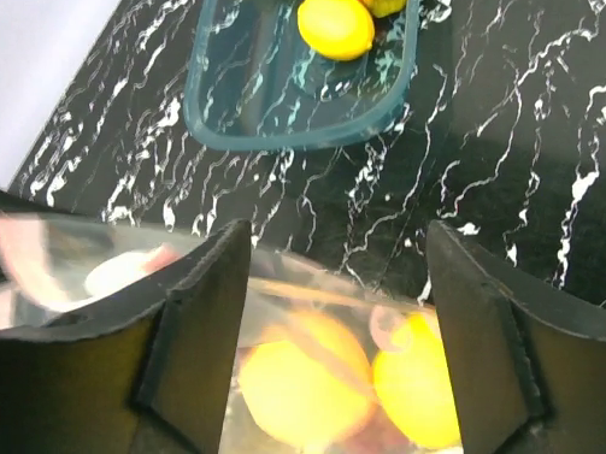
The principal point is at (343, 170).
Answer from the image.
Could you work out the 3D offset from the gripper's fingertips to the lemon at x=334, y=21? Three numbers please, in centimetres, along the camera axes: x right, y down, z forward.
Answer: (-0.7, -16.8, 32.1)
